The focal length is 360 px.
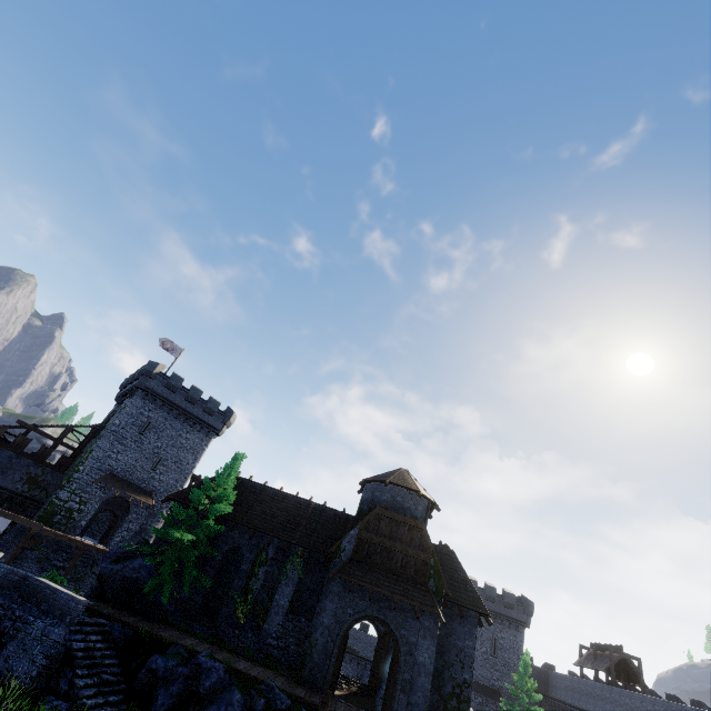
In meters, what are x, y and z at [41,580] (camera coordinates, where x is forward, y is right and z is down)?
(14.63, -12.92, 9.26)

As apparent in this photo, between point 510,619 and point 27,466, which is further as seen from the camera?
point 510,619

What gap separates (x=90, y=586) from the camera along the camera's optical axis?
1238 inches

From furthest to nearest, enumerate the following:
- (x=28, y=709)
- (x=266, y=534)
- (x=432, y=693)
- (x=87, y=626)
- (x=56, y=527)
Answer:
(x=56, y=527), (x=266, y=534), (x=432, y=693), (x=87, y=626), (x=28, y=709)

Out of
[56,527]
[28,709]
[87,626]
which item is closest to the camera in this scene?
[28,709]

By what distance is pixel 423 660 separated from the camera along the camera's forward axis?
17.9 metres

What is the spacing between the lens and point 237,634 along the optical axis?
806 inches

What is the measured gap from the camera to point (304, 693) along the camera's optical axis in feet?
52.4

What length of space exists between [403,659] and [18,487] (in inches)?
1390

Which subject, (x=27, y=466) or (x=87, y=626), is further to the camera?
(x=27, y=466)

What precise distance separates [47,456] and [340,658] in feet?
109

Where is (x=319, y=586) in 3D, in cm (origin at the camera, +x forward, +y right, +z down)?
(2217, -225, 1438)

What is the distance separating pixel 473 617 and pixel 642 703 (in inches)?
995

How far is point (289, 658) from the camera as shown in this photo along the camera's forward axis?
65.1 ft

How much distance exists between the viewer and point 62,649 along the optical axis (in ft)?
43.2

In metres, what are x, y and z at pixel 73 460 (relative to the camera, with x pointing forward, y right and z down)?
(35.94, -28.47, 10.61)

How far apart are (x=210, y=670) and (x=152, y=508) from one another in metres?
26.8

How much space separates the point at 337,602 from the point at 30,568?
27693mm

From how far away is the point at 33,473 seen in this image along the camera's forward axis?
32.4 meters

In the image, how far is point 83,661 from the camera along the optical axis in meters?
13.1

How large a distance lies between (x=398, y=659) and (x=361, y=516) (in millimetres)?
8971

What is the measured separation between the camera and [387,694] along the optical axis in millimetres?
17531

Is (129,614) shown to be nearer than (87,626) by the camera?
No
